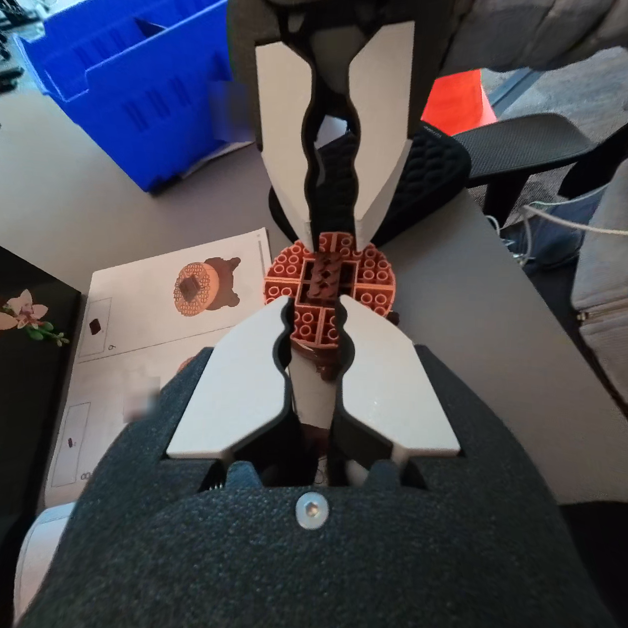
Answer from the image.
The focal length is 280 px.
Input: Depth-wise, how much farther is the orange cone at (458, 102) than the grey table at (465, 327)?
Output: Around 82.3 centimeters deeper.
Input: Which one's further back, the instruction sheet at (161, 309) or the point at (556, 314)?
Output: That's the instruction sheet at (161, 309).
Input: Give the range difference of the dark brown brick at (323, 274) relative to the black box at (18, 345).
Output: Approximately -3.1 centimeters.
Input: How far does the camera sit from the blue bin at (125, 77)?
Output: 22.8 centimeters or so.
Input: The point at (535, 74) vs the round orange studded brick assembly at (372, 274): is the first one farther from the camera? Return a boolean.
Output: true
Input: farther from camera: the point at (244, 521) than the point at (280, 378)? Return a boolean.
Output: false
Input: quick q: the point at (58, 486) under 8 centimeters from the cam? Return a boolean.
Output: false
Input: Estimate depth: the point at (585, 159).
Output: About 39.3 centimeters.
